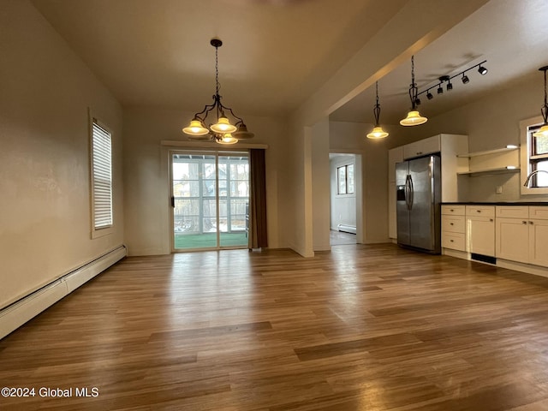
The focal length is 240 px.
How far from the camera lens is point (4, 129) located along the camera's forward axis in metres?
1.98

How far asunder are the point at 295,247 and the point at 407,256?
2128 millimetres

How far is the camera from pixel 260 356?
1621 millimetres

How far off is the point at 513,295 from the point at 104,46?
5.46m

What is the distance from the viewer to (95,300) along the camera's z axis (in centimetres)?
263

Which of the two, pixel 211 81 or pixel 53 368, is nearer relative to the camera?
pixel 53 368

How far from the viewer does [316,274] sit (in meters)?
3.49

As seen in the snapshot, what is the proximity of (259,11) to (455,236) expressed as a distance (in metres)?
4.69

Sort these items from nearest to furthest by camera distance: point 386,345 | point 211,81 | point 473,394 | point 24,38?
point 473,394, point 386,345, point 24,38, point 211,81

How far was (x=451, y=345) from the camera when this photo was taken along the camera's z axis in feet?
5.67

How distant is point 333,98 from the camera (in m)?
3.54

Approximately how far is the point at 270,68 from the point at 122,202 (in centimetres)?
372

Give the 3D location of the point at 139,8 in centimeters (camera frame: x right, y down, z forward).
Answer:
(-129, -189, 233)

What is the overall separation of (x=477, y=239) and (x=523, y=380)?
3355 millimetres

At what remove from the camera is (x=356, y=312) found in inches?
88.7

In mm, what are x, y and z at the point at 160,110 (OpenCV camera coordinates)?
(-2336, -1966, 5012)

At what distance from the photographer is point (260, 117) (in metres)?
5.47

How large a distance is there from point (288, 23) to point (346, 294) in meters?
2.97

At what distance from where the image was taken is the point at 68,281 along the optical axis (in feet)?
9.16

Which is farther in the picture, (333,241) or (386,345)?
(333,241)

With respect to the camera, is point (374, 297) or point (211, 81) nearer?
point (374, 297)

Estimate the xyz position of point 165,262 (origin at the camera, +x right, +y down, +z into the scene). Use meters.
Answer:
(-1.92, 1.01, 4.30)

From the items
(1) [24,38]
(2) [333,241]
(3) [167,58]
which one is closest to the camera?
(1) [24,38]
